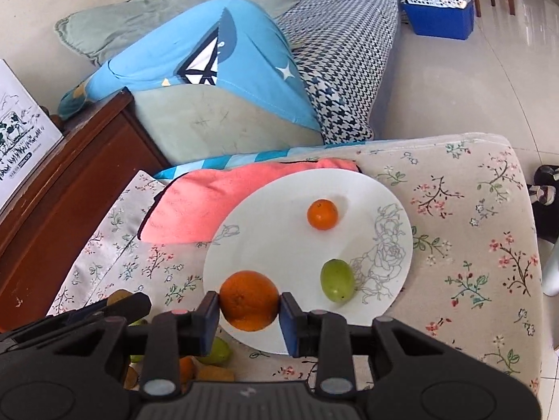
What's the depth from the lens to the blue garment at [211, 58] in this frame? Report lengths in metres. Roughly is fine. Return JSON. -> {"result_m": 0.36}
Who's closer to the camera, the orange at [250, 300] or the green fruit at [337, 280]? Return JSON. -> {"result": "orange"}
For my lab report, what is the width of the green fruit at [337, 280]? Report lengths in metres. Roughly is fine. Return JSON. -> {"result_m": 0.03}
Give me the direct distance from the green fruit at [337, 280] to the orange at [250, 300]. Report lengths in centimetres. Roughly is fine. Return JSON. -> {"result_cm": 12}
